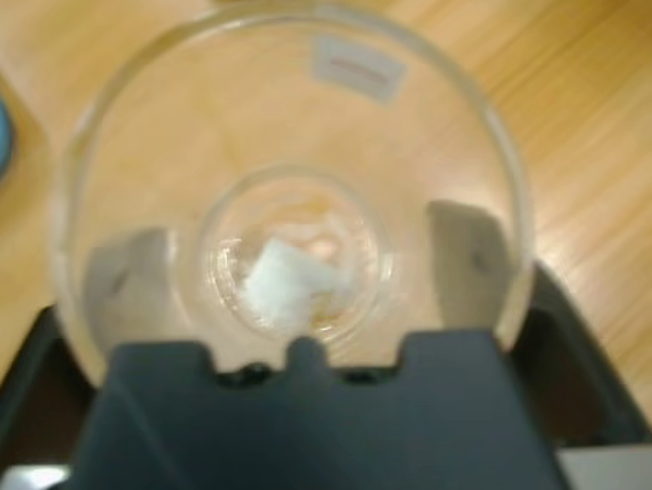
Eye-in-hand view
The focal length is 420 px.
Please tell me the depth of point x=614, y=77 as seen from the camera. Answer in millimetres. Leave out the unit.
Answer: 226
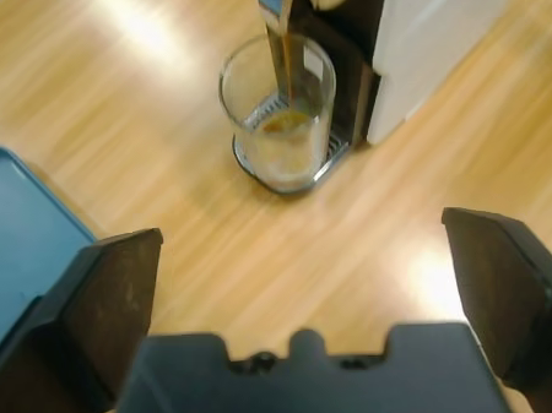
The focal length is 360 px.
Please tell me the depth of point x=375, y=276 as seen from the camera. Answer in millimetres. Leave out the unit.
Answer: 293
